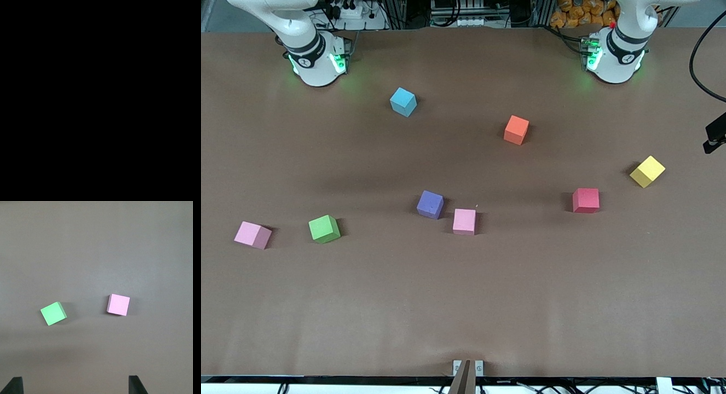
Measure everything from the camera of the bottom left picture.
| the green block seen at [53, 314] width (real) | 0.07 m |
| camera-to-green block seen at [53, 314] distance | 0.58 m |
